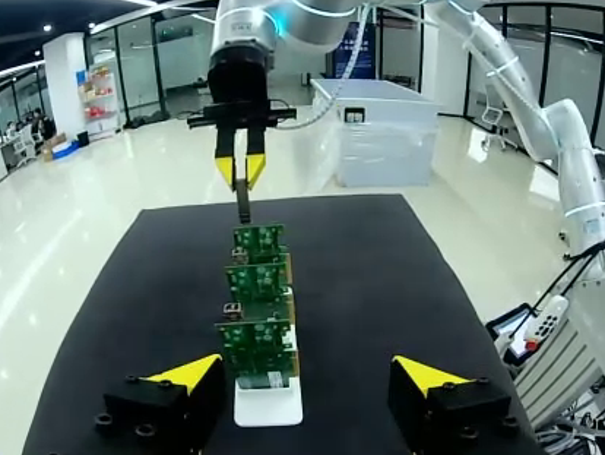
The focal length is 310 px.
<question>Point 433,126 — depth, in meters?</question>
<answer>2.319 meters</answer>
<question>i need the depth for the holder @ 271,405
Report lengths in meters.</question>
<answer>0.315 meters</answer>
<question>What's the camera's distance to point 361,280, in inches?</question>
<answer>20.2 inches</answer>
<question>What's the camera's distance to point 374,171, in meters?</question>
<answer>2.490 meters</answer>
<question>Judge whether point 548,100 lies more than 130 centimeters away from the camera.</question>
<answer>yes</answer>
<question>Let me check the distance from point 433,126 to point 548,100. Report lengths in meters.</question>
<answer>2.661 meters</answer>
